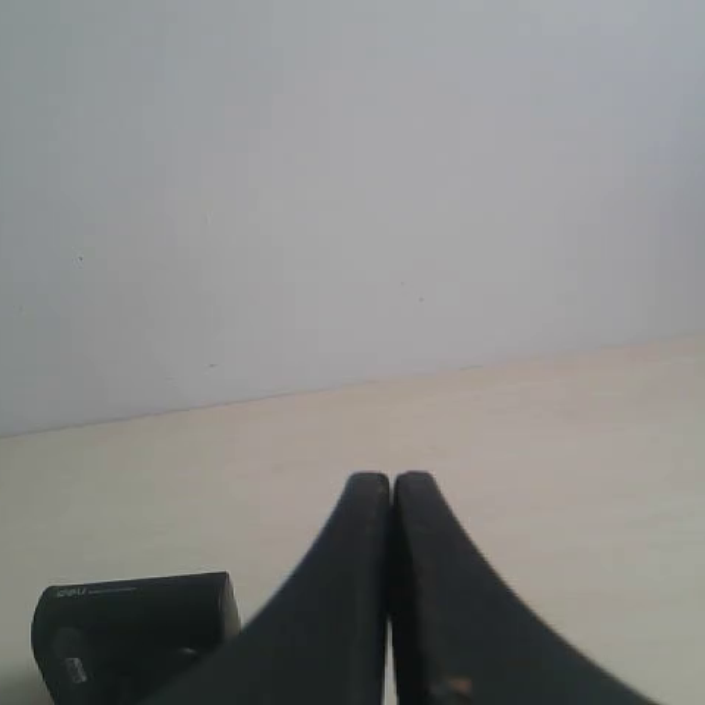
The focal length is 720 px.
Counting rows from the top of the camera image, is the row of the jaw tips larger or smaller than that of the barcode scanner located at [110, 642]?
smaller
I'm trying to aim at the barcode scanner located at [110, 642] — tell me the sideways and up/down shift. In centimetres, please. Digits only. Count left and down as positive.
(13.2, 19.3)
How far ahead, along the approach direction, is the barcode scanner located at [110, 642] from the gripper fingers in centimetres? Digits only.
17.7
